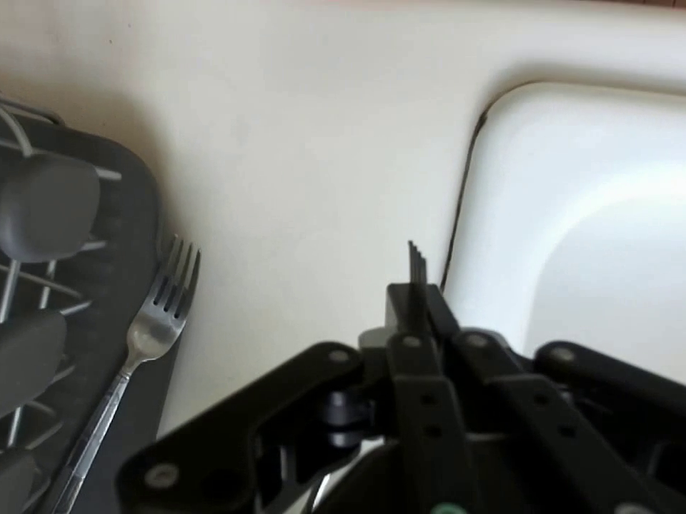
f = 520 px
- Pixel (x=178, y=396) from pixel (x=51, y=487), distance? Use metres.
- It's about 0.079 m.
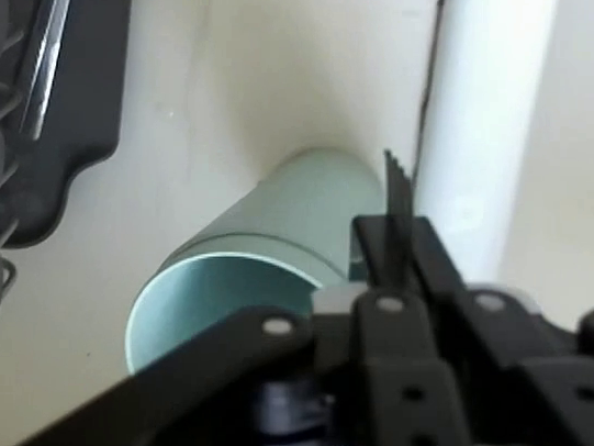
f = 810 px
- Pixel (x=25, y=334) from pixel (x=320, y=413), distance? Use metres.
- It's about 0.387 m.
